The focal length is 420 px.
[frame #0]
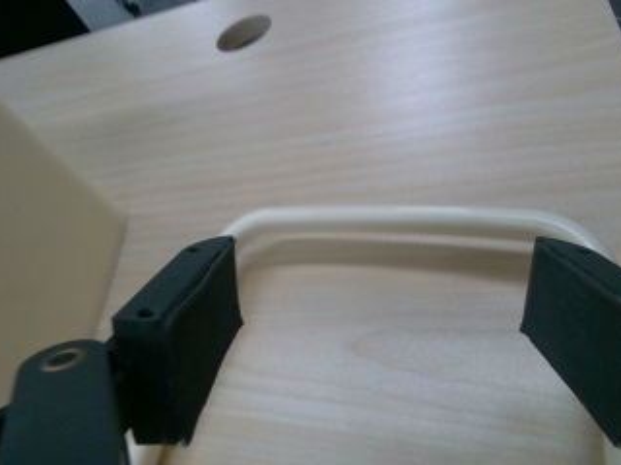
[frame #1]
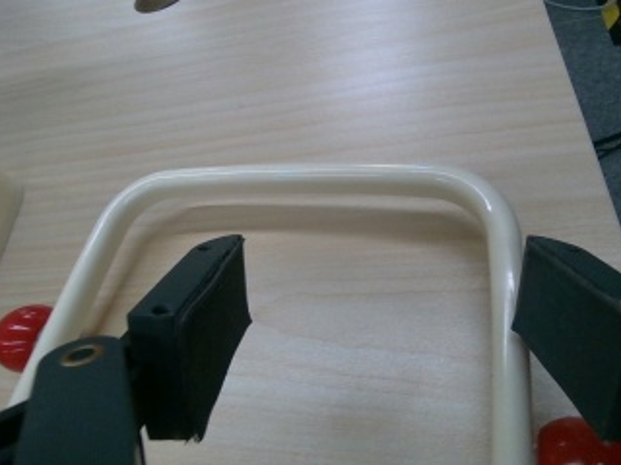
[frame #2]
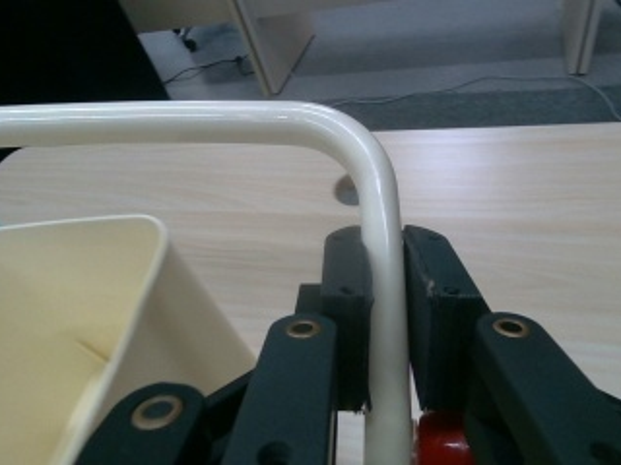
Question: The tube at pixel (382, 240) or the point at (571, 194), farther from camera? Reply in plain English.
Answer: It's the point at (571, 194).

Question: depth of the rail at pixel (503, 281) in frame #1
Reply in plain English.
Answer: It's about 99 mm away.

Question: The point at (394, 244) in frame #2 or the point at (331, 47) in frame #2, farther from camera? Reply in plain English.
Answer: The point at (331, 47) in frame #2 is further away.

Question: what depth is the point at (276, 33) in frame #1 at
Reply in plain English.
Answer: Depth: 254 mm.

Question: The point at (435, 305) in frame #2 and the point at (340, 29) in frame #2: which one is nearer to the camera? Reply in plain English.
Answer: Pretty sure it's the point at (435, 305) in frame #2.

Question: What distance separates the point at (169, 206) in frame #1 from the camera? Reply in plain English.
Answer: The camera is 202 mm from the point at (169, 206) in frame #1.

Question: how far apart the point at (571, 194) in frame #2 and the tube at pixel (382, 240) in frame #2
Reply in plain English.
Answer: I'd say 300 mm.

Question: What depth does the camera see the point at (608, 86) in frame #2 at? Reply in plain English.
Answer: It's roughly 1331 mm from the lens.

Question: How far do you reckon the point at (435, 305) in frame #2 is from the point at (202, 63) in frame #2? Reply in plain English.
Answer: That's roughly 2435 mm.

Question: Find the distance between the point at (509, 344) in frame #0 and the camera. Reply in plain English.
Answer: Estimated at 146 mm.

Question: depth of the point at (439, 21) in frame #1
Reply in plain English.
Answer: I'd say 217 mm.

